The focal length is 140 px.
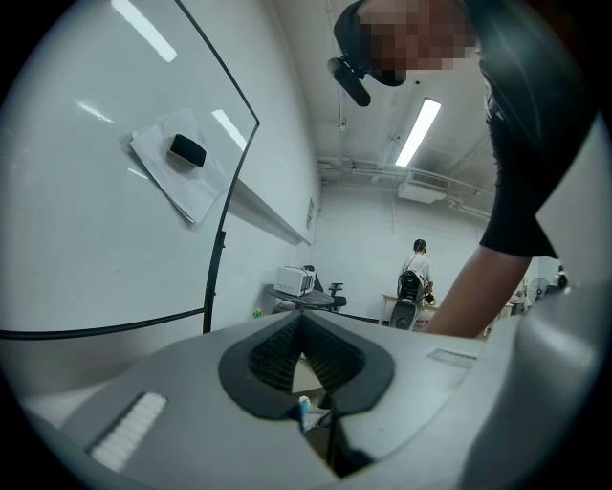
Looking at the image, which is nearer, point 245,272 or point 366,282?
point 245,272

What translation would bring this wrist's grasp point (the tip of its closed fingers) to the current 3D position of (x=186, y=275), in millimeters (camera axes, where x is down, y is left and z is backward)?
(49, 396, -280)

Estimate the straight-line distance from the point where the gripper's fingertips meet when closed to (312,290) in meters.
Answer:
1.762

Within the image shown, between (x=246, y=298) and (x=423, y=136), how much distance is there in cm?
280.9

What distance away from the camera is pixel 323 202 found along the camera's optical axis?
340.2 cm

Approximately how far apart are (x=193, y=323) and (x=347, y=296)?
2.865m

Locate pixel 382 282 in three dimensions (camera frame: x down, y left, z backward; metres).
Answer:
(0.848, -1.697, -2.865)

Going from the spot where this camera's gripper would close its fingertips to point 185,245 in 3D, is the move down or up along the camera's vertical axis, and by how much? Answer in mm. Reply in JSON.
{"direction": "up", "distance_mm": 49}

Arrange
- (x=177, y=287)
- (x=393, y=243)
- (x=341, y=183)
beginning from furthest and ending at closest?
(x=341, y=183)
(x=393, y=243)
(x=177, y=287)

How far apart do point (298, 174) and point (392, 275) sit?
109.35 inches

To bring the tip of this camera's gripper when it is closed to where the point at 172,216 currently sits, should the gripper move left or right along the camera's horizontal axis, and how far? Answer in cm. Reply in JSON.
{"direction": "left", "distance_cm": 38.2}

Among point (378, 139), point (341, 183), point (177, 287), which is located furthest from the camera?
point (341, 183)

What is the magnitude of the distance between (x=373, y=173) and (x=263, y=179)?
8.793 ft

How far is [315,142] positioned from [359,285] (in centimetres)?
298.2

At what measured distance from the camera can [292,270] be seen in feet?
4.791

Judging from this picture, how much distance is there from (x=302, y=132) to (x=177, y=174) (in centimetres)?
187.8

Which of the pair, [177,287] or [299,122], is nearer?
[177,287]

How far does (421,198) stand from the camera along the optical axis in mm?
2702

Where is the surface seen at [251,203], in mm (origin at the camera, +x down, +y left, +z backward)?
(-348, 463, -1163)

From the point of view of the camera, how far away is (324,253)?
321.3 centimetres

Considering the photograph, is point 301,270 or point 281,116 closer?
point 281,116

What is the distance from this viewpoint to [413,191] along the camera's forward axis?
258.3 cm

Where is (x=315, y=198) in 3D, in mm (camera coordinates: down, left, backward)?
(-942, -204, -2895)

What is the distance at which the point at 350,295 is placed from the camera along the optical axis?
296.3 centimetres

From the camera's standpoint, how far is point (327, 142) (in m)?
2.192

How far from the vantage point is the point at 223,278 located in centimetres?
96.2

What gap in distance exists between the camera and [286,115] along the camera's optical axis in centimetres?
111.8
